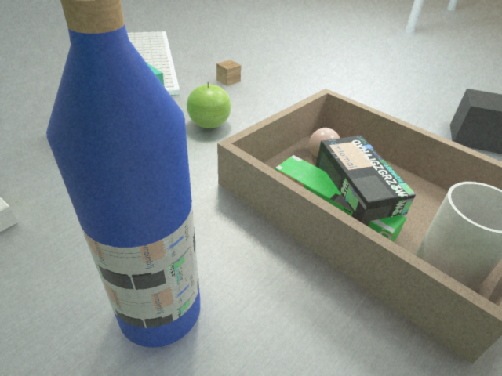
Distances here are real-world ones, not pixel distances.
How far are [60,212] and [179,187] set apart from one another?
0.319 meters

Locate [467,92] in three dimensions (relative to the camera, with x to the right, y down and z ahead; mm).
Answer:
(393, -175, 663)

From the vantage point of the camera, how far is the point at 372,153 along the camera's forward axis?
1.636ft

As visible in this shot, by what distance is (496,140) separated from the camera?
2.102ft

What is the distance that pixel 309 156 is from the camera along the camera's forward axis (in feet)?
2.025

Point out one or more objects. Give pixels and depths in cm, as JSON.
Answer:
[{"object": "cube", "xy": [228, 72], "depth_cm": 79.0}, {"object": "box", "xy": [364, 178], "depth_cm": 45.6}]

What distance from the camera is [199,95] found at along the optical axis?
626 mm

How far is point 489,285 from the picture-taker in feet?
1.426

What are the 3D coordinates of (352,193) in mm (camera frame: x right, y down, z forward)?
(127, 6, 455)

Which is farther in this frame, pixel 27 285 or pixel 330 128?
pixel 330 128

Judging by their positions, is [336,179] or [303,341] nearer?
[303,341]

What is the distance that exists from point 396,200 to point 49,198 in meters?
0.468

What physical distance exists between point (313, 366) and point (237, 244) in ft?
0.558

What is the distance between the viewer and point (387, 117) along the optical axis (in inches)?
22.93

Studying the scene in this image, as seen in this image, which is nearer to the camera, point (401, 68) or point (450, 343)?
point (450, 343)

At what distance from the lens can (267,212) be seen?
1.634ft

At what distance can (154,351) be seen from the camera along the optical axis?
361mm

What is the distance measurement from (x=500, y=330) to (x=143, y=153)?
0.341m
